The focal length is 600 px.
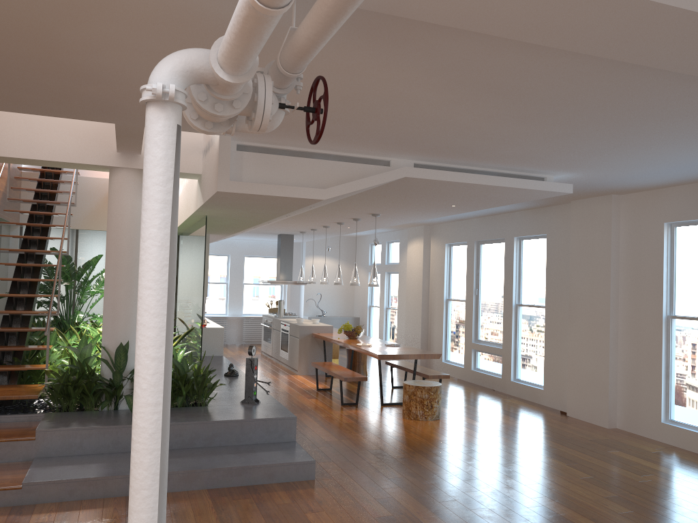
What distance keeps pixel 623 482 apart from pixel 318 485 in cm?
253

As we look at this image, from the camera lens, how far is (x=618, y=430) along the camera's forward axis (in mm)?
6890

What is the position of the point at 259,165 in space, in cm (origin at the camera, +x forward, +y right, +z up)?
(496, -74, 79)

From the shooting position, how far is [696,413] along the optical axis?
6.11 metres

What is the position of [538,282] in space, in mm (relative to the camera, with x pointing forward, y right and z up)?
(8600, 2691, -305)

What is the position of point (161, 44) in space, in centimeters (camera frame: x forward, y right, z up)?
(291, -90, 104)

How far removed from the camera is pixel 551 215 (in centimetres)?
820

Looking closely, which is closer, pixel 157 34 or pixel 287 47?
pixel 287 47

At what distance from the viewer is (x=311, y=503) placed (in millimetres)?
4322

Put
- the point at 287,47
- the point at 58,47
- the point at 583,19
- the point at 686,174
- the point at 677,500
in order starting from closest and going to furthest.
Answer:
the point at 287,47
the point at 583,19
the point at 58,47
the point at 677,500
the point at 686,174

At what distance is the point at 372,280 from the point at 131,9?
19.4ft

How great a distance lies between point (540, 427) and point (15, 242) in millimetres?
7772

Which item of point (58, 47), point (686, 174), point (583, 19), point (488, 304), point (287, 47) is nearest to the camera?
point (287, 47)

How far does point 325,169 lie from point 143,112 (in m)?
1.60

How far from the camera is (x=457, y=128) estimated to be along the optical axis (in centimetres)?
429

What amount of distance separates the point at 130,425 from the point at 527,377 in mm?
5748

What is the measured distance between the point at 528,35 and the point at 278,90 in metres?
1.05

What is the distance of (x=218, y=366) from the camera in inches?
327

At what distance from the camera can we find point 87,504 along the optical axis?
13.7 feet

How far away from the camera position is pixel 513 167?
18.5 ft

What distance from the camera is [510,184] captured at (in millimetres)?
5652

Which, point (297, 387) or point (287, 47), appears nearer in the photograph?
point (287, 47)

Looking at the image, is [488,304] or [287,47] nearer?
[287,47]
